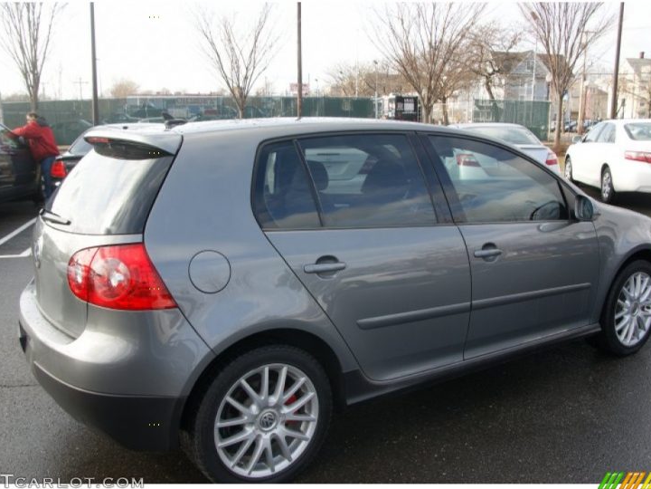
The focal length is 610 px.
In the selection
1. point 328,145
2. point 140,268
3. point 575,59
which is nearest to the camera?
point 140,268

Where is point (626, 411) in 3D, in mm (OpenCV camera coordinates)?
(1708, 948, 3447)

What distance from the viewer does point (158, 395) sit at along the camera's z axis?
7.97 feet

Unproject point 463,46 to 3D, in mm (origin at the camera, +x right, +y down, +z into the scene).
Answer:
(5542, -7939, 24389)

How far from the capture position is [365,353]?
2.92 metres

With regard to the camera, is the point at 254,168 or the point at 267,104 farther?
the point at 267,104

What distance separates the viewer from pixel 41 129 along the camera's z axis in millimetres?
10594

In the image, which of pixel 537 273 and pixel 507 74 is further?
pixel 507 74

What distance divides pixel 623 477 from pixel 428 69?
1864cm

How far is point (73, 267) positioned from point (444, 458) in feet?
6.40

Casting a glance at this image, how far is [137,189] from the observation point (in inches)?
101

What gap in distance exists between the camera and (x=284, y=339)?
270 cm

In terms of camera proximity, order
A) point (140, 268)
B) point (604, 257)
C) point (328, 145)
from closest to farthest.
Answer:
1. point (140, 268)
2. point (328, 145)
3. point (604, 257)

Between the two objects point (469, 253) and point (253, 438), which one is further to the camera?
point (469, 253)

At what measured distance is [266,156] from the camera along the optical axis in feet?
9.26

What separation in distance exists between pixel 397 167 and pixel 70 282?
1686 millimetres

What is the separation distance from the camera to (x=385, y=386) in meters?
3.03

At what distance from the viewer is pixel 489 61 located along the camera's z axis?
4225 centimetres

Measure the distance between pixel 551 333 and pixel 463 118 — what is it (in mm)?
31377

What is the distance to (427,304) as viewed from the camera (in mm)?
3069

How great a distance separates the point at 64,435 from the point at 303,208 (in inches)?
69.5

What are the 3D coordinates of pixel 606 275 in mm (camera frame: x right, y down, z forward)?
(1805, 200, 3899)

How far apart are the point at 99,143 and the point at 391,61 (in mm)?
19146
